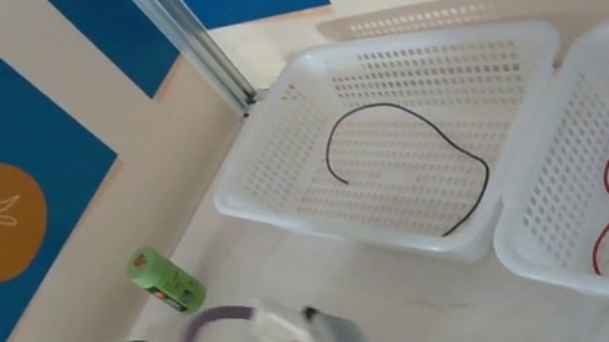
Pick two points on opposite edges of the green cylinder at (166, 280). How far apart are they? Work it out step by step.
True span ~ 4.7 cm
Edges: (155, 296), (177, 266)
Span in the image = sqrt((177 - 155)**2 + (296 - 266)**2) = 37 px
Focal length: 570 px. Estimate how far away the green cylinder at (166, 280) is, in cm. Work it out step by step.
Distance from the camera = focal length * true span / span in the image = 570 * 4.7 / 37 = 72.4 cm
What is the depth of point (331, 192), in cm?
74.4
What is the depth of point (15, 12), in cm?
75.4
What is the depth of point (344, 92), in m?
0.780
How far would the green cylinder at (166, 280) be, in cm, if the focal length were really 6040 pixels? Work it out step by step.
Distance from the camera = focal length * true span / span in the image = 6040 * 4.7 / 37 = 767.2 cm
